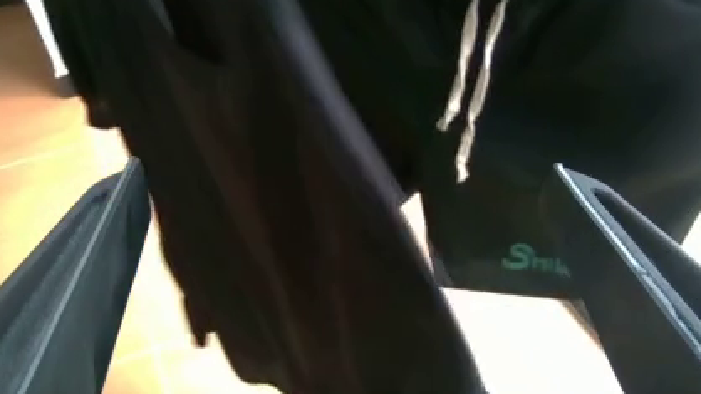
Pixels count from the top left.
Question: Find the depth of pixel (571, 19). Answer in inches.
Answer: 17.3 in

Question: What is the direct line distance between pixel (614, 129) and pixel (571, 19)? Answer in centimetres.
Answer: 10.7 cm

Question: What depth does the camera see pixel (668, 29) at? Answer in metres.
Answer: 0.423 m

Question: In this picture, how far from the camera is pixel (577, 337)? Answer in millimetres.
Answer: 1238 mm

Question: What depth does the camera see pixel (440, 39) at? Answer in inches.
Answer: 18.2 in

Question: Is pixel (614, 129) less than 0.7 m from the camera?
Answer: yes

